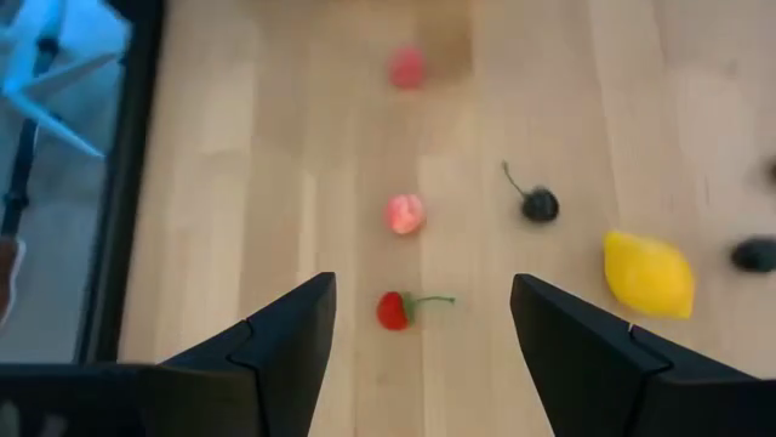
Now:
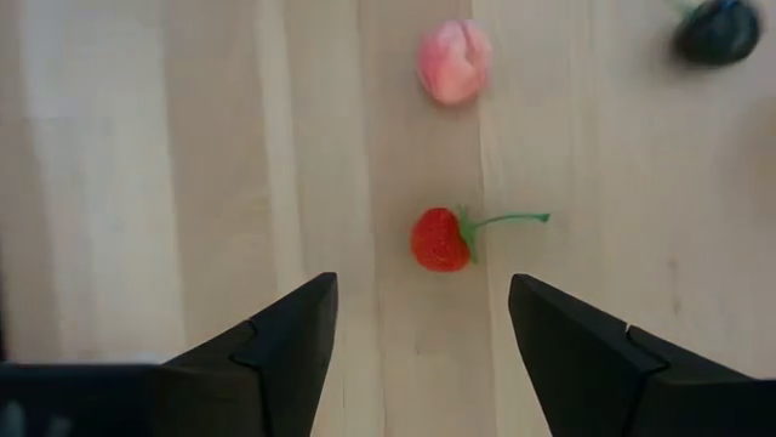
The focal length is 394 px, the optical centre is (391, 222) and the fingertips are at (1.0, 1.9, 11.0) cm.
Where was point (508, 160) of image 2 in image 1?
[435, 267]
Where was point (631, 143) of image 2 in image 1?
[502, 261]
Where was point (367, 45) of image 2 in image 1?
[359, 201]
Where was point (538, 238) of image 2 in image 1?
[450, 313]
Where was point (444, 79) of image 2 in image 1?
[396, 222]
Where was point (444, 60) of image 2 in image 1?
[396, 212]
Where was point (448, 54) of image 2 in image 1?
[398, 209]
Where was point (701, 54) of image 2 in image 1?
[534, 215]
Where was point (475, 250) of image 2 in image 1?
[414, 318]
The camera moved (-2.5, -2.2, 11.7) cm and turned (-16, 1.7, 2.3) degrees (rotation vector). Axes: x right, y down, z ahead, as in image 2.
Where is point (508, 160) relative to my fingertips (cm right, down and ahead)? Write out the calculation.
Match in image 1: (435, 267)
Lens distortion: small
With the camera's turn undone = (435, 267) rotated by (16, -1.7, -2.3) degrees = (423, 155)
Shift in x = 423 - 508 = -85 px
Pixels from centre = 423 - 391 = 32 px
Depth = (focal length × move right - pixels from centre × move ahead) / shift = (394 × (-2.5) - 32 × 11.7) / (-85) = (-985 - 374.4) / (-85) = -1359.4 / (-85) = 16.0 cm
Right of the camera = (x - centre x) × depth / focal length = (508 - 391) × 16.0 / 394 = 4.8 cm
Down from the camera = (y - centre y) × depth / focal length = (160 - 222) × 16.0 / 394 = -2.5 cm
From the fingertips = (right, down, depth) - fingertips = (4.8, -2.5, 16.0) - (1.0, 1.9, 11.0) = (3.8, -4.4, 5.0) cm
Between the fingers? no
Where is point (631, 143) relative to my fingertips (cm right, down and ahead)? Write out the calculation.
Match in image 1: (502, 261)
Lens distortion: small
With the camera's turn undone = (502, 261) rotated by (16, -1.7, -2.3) degrees = (490, 146)
Shift in x = 490 - 631 = -141 px
Pixels from centre = 490 - 391 = 99 px
Depth = (focal length × move right - pixels from centre × move ahead) / shift = (394 × (-2.5) - 99 × 11.7) / (-141) = (-985 - 1158.3) / (-141) = -2143.3 / (-141) = 15.2 cm
Right of the camera ≈ 9.4 cm
Down from the camera ≈ -3.1 cm
From the fingertips = (right, down, depth) - fingertips = (9.4, -3.1, 15.2) - (1.0, 1.9, 11.0) = (8.4, -5.0, 4.2) cm
Between the fingers? no
